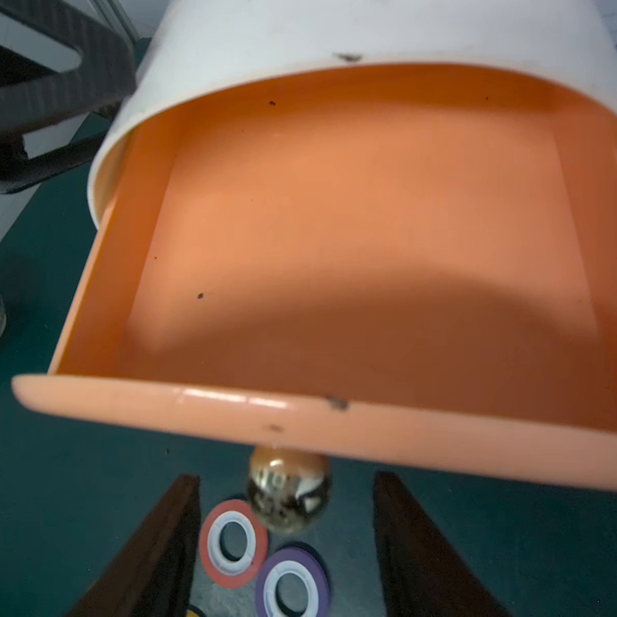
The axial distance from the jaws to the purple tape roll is 9 cm.
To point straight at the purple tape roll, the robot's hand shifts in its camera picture down.
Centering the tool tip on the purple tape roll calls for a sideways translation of 1 cm to the right.
